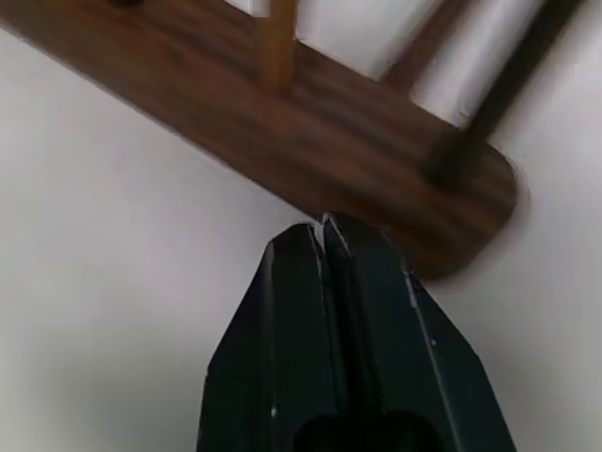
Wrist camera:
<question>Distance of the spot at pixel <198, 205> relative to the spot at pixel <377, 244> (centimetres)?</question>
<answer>Somewhere around 6 cm.</answer>
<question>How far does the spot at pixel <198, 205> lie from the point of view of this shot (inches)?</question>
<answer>The spot at pixel <198, 205> sits about 5 in away.</answer>
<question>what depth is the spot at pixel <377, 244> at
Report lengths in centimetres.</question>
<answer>The spot at pixel <377, 244> sits about 8 cm away.</answer>
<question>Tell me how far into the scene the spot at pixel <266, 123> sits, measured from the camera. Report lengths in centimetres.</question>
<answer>About 12 cm from the camera.</answer>
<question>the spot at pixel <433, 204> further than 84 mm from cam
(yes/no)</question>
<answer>Yes.</answer>
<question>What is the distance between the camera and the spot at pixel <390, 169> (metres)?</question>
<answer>I'd estimate 0.12 m.</answer>
